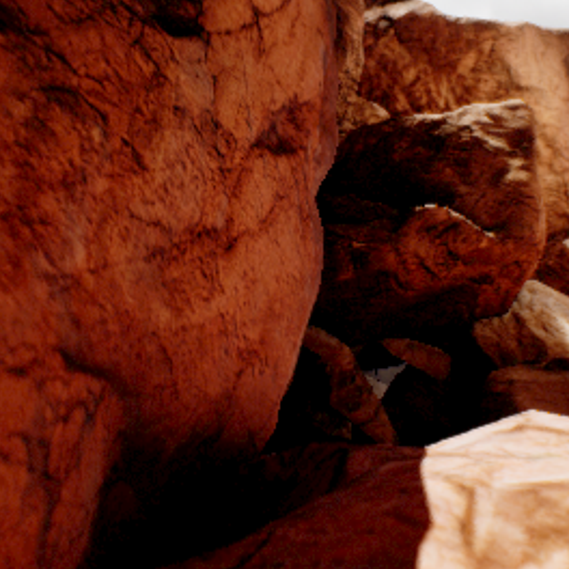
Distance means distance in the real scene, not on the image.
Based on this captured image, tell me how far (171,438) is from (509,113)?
26.0m

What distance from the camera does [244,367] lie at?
12.9 m

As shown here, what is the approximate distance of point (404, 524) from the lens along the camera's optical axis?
26.4 feet

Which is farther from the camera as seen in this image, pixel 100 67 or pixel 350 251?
pixel 350 251

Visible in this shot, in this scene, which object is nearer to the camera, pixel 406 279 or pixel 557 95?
pixel 406 279

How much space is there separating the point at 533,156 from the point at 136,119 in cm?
2503

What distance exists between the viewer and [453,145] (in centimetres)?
3108

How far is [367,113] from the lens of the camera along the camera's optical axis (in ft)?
133

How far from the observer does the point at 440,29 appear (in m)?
43.7

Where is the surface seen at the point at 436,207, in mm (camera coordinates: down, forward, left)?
(-3240, 28038, -6083)

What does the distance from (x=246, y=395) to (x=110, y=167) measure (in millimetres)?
5957

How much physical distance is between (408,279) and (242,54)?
58.4 feet

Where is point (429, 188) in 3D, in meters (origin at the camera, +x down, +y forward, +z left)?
(-4.49, 31.23, -6.51)

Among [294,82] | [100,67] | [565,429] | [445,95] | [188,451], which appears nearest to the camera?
[100,67]

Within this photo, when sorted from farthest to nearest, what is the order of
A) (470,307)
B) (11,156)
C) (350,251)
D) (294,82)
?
1. (470,307)
2. (350,251)
3. (294,82)
4. (11,156)

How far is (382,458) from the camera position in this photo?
1051cm

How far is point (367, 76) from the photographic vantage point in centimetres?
4582

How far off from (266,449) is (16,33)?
45.3 feet

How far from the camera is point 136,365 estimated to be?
9573 mm

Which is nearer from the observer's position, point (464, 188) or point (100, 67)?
point (100, 67)

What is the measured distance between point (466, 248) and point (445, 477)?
20976 mm

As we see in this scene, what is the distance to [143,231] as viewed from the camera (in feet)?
30.4

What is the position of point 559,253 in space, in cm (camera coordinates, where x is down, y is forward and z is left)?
(-233, 4620, -1785)
